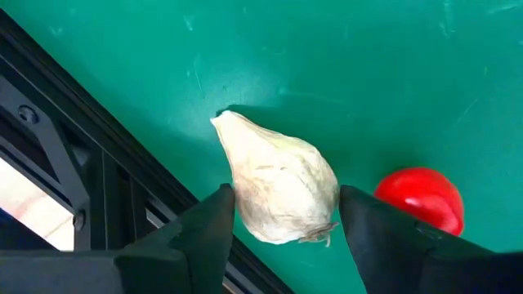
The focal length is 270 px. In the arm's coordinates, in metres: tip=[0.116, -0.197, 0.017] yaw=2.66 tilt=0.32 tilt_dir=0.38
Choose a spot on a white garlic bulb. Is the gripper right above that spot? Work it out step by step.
White garlic bulb: pixel (281, 188)
Where the gripper would land: (288, 195)
Gap right in the picture: about -0.002 m
Gap up in the picture: about 0.008 m
Picture right, in the arm's axes = (cos(yaw), sin(yaw)) = (cos(2.66), sin(2.66)) = (-0.886, 0.463)
Picture up, in the arm's axes = (-sin(yaw), cos(yaw)) = (-0.463, -0.886)
Move = gap right * picture right + gap up * picture up = -0.002 * (-0.886, 0.463) + 0.008 * (-0.463, -0.886) = (-0.002, -0.008) m
Target = tip + move = (0.116, -0.197) + (-0.002, -0.008) = (0.114, -0.205) m
Length of the move = sqrt((-0.002)^2 + (-0.008)^2) = 0.008 m
Lined up (within 0.02 m)? 0.008 < 0.02, so yes
